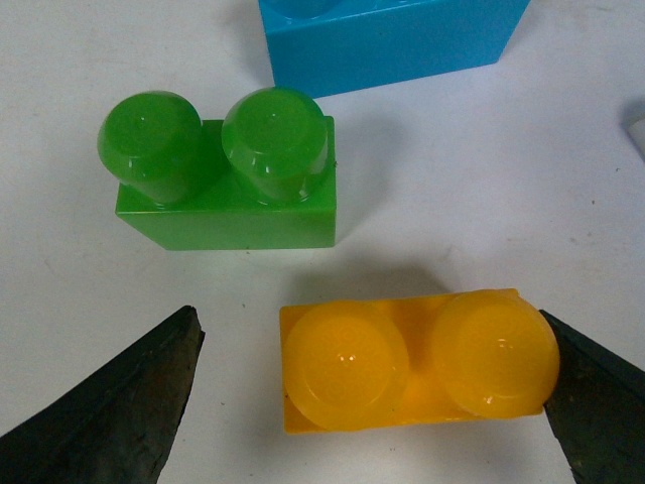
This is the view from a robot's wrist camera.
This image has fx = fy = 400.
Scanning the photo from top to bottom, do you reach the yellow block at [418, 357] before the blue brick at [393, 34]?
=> no
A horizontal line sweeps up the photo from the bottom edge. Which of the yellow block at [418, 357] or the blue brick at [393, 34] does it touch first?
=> the yellow block
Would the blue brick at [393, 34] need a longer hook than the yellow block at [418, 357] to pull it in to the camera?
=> yes
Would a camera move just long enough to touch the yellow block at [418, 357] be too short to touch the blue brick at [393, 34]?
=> yes
